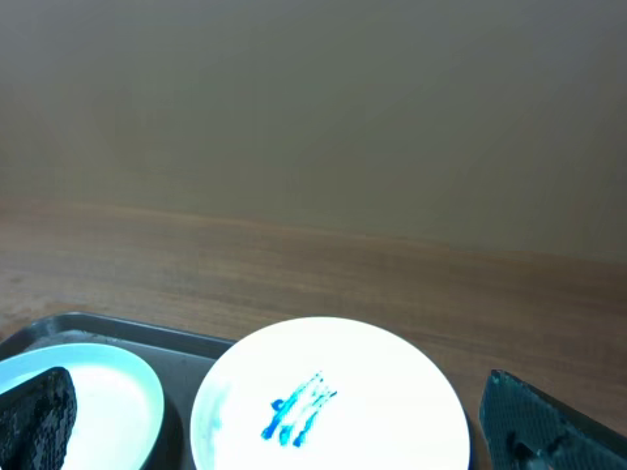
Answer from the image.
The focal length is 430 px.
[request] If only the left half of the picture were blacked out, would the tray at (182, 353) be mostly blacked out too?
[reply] Yes.
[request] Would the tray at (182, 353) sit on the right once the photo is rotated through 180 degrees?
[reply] Yes.
